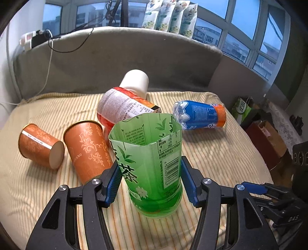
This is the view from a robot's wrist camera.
I'd like the distance from the camera to the grey backrest at x=115, y=56. roughly 29.9 cm
Compute the depth of the red-labelled cup at x=123, y=109 in camera coordinates. roughly 17.6 cm
What's the distance from my viewpoint to the striped cloth at x=211, y=159? roughly 21.8 cm
Looking at this photo, what's the depth of the blue cup at x=200, y=115? roughly 23.0 cm
Is the camera more than 40 cm away from the white cup at x=136, y=80? Yes or no? no
How do pixel x=56, y=83 and pixel x=102, y=192 compare, which is closer to the camera? pixel x=102, y=192
